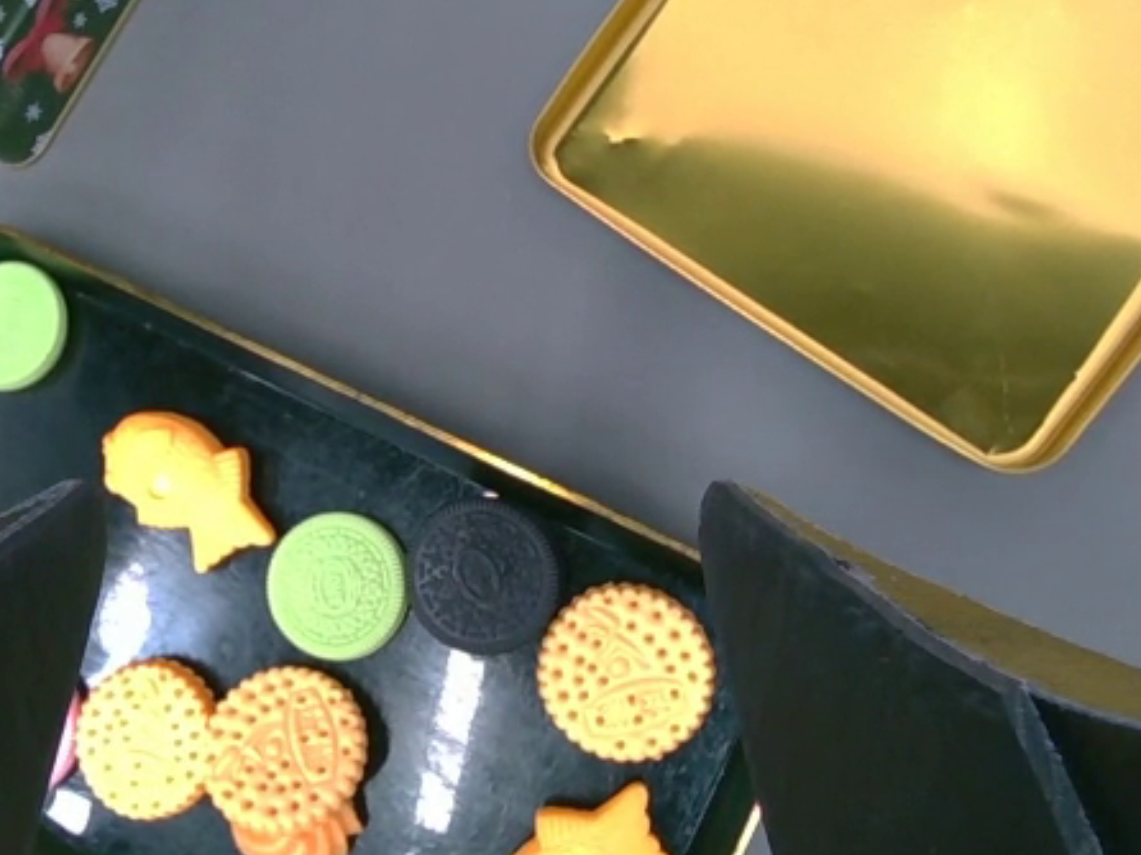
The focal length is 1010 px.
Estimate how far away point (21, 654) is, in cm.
11.8
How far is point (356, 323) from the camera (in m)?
0.329
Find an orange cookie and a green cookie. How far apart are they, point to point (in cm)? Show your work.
Orange cookie: pixel (625, 661), depth ≈ 28.0 cm
Green cookie: pixel (336, 590), depth ≈ 30.5 cm
Gap across the image ≈ 8.4 cm
Depth gap = 30.5 - 28.0 = 2.5 cm
Distance = √(gap across the image² + depth gap²) = √(8.4² + 2.5²) = 8.8 cm
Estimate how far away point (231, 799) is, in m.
0.283
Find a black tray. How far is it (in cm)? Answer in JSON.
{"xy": [466, 756], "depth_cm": 29.7}
